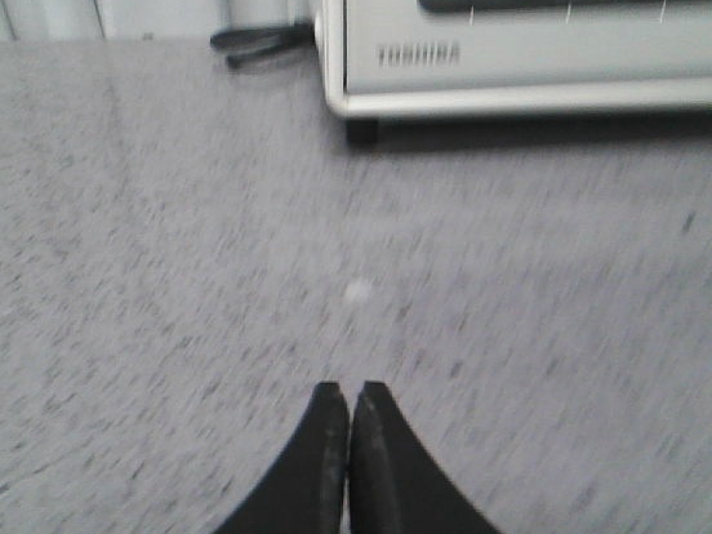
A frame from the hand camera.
Operator: What's the camera-distance offset of pixel (103, 279) beyond pixel (237, 406)?
(A) 21 mm (B) 13 mm (C) 56 mm (D) 34 mm
Robot: C
Operator: Tell me if pixel (455, 347) is nearer to the camera than 120 mm.
(A) Yes (B) No
Robot: B
Operator: I need the actual distance from pixel (455, 347) to pixel (439, 163), not the on-screen one.
(A) 145 mm (B) 309 mm (C) 68 mm
Robot: A
Operator: Say which is nearer to the lens: pixel (439, 226) or pixel (158, 347).
(A) pixel (158, 347) (B) pixel (439, 226)
Robot: A
Operator: Calculate the distance from pixel (542, 23) to pixel (237, 406).
(A) 231 mm (B) 73 mm (C) 129 mm
Robot: A
Operator: What is the depth value of pixel (542, 23)?
(A) 633 mm (B) 305 mm
Robot: B
Operator: Tell me the distance from the camera to pixel (439, 163).
(A) 575 mm (B) 335 mm
Robot: B
Operator: what is distance between pixel (158, 347) and pixel (439, 226)
(A) 60 mm (B) 130 mm
Robot: B
